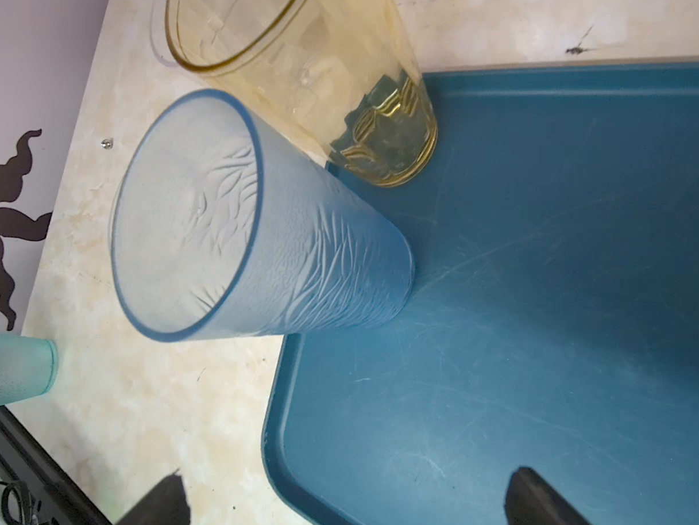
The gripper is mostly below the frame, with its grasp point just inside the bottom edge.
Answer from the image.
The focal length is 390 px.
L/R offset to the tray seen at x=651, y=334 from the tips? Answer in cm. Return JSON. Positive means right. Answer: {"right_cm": 14.0}
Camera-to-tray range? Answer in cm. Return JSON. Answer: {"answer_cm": 18.0}
